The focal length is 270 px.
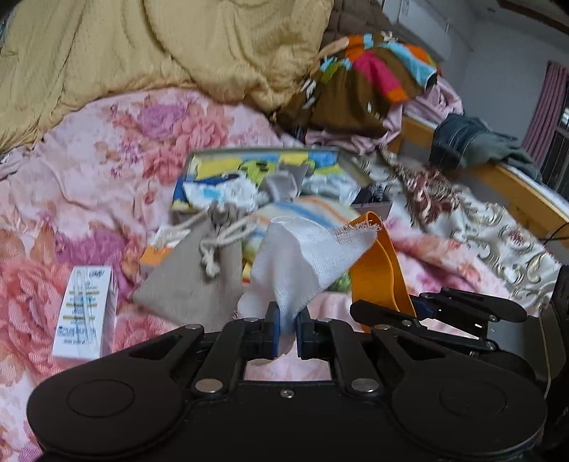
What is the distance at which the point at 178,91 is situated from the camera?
0.581m

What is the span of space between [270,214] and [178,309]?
0.153 m

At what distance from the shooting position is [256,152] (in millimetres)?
569

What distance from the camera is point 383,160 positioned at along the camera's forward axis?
573 mm

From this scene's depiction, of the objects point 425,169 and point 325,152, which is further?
point 325,152

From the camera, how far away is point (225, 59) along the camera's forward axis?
0.677 meters

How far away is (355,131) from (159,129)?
0.469m

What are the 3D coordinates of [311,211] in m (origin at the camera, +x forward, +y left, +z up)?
(0.319, -0.029, 0.041)

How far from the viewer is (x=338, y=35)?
25.32 inches

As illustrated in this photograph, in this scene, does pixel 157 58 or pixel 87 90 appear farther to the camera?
pixel 157 58

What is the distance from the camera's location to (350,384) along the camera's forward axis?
0.060m

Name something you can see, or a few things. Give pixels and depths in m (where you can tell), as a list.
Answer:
- small white carton [87, 313]: 0.190 m
- patterned cloth [498, 242]: 0.373 m
- grey drawstring pouch [192, 281]: 0.235 m
- white gauze cloth [299, 263]: 0.129 m
- band [377, 270]
- floral bedsheet [89, 171]: 0.402 m

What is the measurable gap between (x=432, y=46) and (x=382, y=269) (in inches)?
81.08

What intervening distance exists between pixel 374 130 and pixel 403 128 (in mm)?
114

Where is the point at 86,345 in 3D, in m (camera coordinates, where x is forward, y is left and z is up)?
(0.168, 0.173, -0.086)

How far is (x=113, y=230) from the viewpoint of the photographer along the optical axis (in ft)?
1.002

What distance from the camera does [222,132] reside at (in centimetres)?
61.1

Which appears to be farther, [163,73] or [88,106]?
[163,73]
